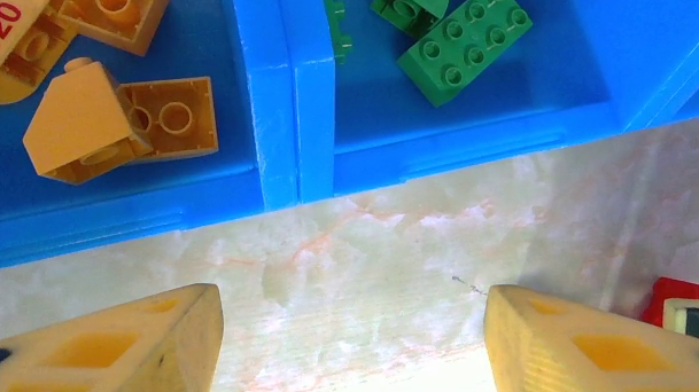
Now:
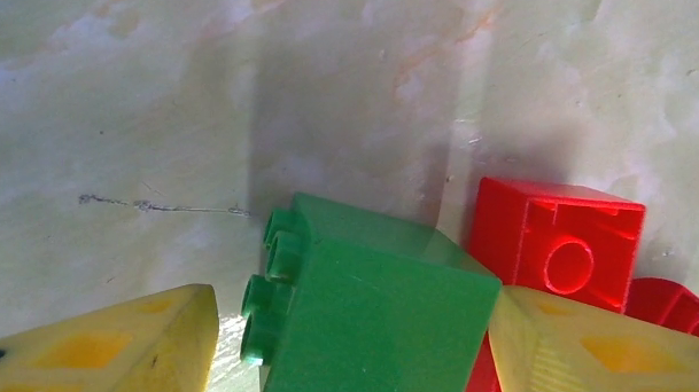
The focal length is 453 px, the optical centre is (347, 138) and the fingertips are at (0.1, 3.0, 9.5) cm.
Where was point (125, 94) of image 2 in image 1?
[481, 240]
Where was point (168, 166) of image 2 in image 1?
[487, 274]
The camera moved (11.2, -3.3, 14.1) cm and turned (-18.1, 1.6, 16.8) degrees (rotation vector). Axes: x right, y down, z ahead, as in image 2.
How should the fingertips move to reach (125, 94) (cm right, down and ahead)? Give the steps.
In image 1: (481, 240)
Lens distortion: small
With the camera's turn undone = (481, 240) rotated by (18.1, -1.6, -16.8) degrees = (469, 56)
Shift in x = 469 − 125 = 344 px
Pixels from centre = 469 − 347 = 122 px
Depth = (focal length × move right − pixels from centre × move ahead) / shift = (453 × 11.2 − 122 × 14.1) / 344 = (5073.6 − 1720.2) / 344 = 3353.4 / 344 = 9.7 cm
Right of the camera = (x − centre x) × depth / focal length = (125 − 347) × 9.7 / 453 = -4.8 cm
Down from the camera = (y − centre y) × depth / focal length = (94 − 138) × 9.7 / 453 = -0.9 cm
From the fingertips = (right, down, depth) − fingertips = (-4.8, -0.9, 9.7) − (0.1, 3.0, 9.5) = (-4.9, -3.9, 0.2) cm
Between the fingers? no
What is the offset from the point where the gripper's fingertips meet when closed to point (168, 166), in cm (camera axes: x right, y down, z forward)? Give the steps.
In image 1: (487, 274)
Lens distortion: small
With the camera's turn undone = (487, 274) rotated by (18.1, -1.6, -16.8) degrees = (481, 86)
Shift in x = 481 − 168 = 313 px
Pixels from centre = 481 − 347 = 134 px
Depth = (focal length × move right − pixels from centre × move ahead) / shift = (453 × 11.2 − 134 × 14.1) / 313 = (5073.6 − 1889.4) / 313 = 3184.2 / 313 = 10.2 cm
Right of the camera = (x − centre x) × depth / focal length = (168 − 347) × 10.2 / 453 = -4.0 cm
Down from the camera = (y − centre y) × depth / focal length = (166 − 138) × 10.2 / 453 = 0.6 cm
From the fingertips = (right, down, depth) − fingertips = (-4.0, 0.6, 10.2) − (0.1, 3.0, 9.5) = (-4.1, -2.4, 0.7) cm
Between the fingers? no
